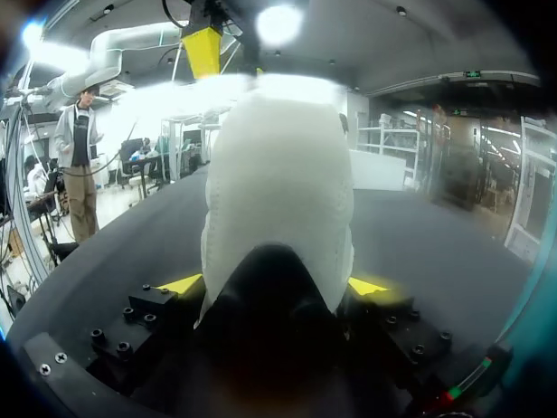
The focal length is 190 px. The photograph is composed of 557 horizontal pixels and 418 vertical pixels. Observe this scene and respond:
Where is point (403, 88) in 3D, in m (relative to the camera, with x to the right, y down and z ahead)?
(2.846, -2.732, 2.970)

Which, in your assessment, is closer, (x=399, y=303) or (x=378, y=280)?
(x=399, y=303)

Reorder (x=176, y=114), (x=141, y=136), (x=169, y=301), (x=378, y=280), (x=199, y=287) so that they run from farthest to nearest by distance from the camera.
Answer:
(x=141, y=136) → (x=176, y=114) → (x=378, y=280) → (x=199, y=287) → (x=169, y=301)

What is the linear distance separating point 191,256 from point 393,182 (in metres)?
0.541

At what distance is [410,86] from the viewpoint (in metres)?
2.768

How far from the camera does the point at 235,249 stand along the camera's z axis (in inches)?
3.03

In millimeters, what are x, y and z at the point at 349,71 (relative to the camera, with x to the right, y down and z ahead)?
(1873, -3579, 3790)

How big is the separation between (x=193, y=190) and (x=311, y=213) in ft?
1.245

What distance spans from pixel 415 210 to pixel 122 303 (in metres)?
0.467

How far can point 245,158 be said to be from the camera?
2.95 inches

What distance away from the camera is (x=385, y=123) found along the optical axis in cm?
341.3

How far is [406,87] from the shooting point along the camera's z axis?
288.1 centimetres

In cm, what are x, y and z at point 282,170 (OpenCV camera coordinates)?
(0.2, -1.5, 7.4)

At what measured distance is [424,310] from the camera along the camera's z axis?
0.097 m

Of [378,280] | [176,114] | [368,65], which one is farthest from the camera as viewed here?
[368,65]

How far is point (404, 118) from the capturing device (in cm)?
373.6

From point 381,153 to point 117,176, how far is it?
6616 millimetres

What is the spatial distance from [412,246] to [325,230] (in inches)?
7.38

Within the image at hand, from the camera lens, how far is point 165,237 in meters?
0.192

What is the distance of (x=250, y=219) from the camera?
2.96 inches

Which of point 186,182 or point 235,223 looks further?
point 186,182

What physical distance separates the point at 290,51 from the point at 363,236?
4.415 metres

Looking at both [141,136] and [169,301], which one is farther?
[141,136]
